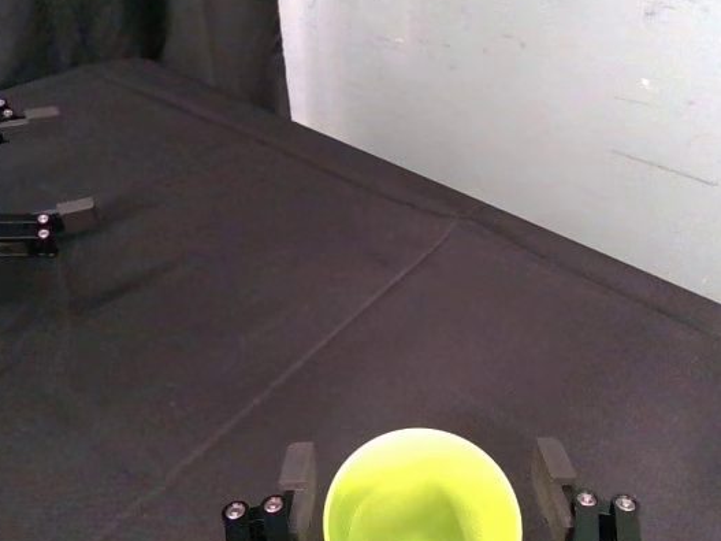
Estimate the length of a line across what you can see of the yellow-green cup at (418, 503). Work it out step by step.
Physical size: about 6.7 cm
Edges: (325, 508), (515, 498)
Size in the image = sqrt((515 - 325)^2 + (508 - 498)^2) = 190 px
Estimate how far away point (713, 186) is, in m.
0.603
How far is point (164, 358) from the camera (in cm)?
35.5
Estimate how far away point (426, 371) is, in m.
0.348
